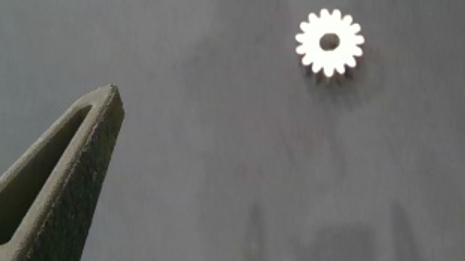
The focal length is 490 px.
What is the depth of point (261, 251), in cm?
37.6
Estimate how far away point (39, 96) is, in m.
0.419
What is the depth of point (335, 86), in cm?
39.2
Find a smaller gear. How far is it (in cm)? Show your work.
Position in the image: (327, 38)
Opposite edges: (330, 12), (330, 77)
Size in the image = 77 - 12 = 65 px
Actual size ≈ 5.1 cm
Distance = focal length · actual size / size in the image = 490 · 5.1 / 65 = 38.4 cm
